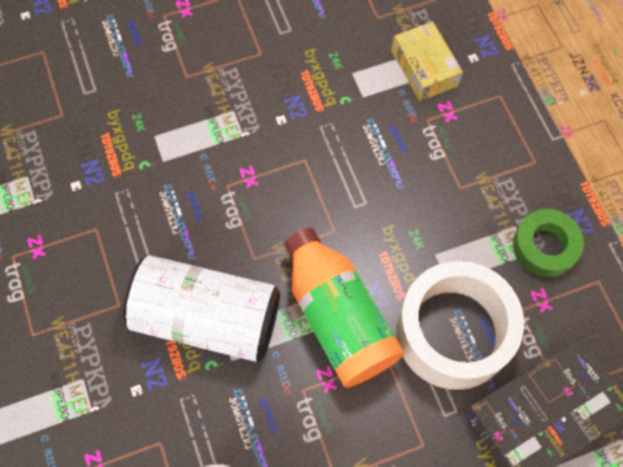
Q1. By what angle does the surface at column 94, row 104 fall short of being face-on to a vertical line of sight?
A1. Around 0 deg

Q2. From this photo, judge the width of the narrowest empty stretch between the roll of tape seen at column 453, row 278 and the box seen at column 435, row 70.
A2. Around 18.7 centimeters

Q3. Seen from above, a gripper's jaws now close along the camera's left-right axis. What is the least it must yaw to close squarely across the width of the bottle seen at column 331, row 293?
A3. Around 31 deg

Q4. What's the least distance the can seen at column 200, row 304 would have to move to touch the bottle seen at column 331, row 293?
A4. Around 1.1 centimeters

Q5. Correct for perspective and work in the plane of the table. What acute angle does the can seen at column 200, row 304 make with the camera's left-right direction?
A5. Around 14 deg

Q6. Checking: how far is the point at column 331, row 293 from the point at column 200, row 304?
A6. Around 10.9 centimeters

